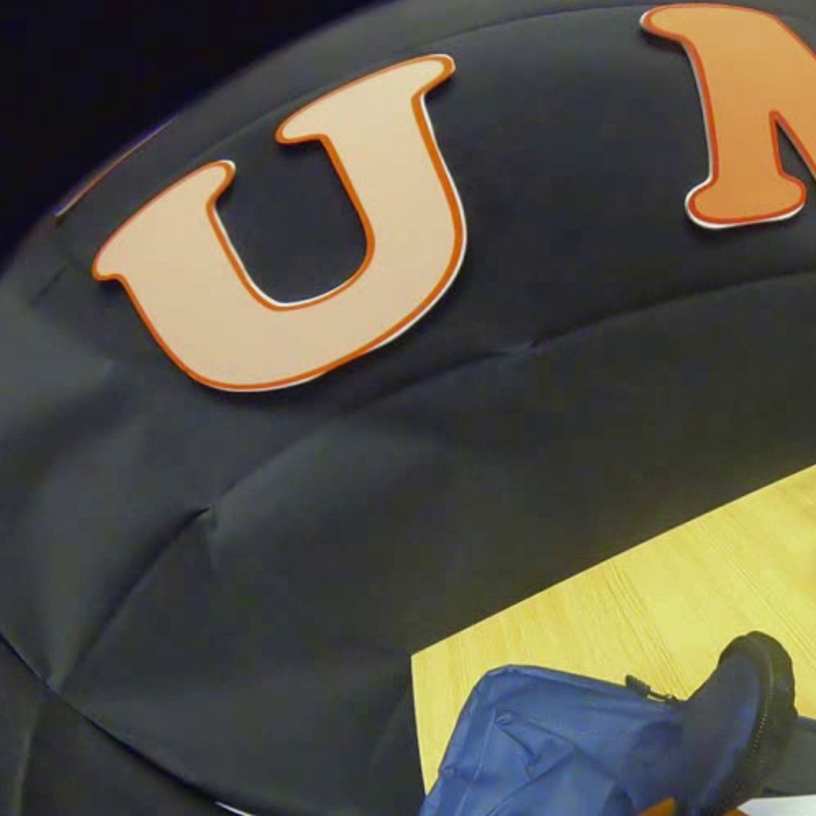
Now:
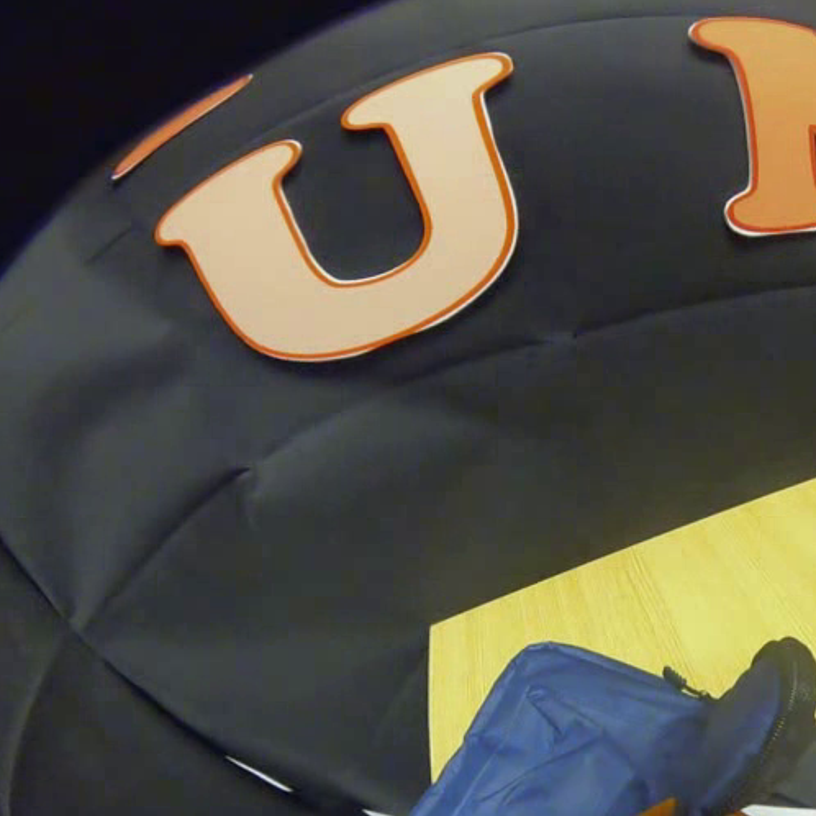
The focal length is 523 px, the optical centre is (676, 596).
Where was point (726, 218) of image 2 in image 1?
[687, 212]
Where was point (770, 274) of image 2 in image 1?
[736, 267]
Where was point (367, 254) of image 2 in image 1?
[309, 274]
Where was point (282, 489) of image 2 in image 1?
[244, 526]
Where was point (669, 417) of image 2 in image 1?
[639, 422]
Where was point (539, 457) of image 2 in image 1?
[507, 474]
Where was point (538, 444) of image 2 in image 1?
[504, 460]
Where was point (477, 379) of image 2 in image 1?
[435, 396]
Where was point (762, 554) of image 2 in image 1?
[746, 557]
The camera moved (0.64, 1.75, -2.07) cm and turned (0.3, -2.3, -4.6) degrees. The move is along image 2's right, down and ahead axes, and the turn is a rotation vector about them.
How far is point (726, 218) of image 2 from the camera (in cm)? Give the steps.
Match in image 1: (687, 212)
Lens distortion: too large to triangulate
Depth ≈ 34.7 cm
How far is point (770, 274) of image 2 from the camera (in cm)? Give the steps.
Match in image 1: (736, 267)
Lens distortion: too large to triangulate
Depth ≈ 41.4 cm
